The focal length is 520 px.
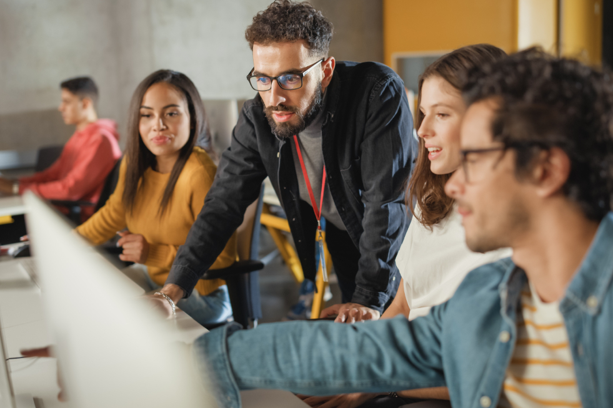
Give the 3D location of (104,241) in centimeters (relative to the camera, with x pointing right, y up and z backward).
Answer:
(-82, -15, -211)

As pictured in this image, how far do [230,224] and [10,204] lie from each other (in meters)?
1.69

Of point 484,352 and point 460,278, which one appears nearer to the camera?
point 484,352

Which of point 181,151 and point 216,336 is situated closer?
point 216,336

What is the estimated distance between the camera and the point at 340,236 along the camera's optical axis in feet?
6.05

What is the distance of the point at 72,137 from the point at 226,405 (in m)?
3.21

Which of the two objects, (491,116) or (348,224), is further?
(348,224)

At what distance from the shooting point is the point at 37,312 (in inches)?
52.0

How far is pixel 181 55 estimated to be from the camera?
16.7 ft

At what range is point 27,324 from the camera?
4.12 ft

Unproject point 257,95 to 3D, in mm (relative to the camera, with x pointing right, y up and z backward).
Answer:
(-157, 348, -1646)

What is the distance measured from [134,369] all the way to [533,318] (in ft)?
1.72

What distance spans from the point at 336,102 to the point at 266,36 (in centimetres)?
30

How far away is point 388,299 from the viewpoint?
4.73 ft

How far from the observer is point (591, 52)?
184 inches

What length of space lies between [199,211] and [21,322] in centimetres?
70

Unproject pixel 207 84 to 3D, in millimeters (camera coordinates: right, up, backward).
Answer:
(-1002, 1215, -5238)

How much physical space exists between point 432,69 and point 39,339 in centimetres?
106

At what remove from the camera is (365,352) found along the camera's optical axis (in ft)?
2.60

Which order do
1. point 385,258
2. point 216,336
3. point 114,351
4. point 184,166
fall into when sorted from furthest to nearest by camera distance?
point 184,166, point 385,258, point 216,336, point 114,351

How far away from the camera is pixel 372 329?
0.82 meters

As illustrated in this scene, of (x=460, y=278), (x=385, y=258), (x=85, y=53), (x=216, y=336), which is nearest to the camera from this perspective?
(x=216, y=336)

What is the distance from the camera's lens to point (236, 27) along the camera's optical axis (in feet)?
17.3
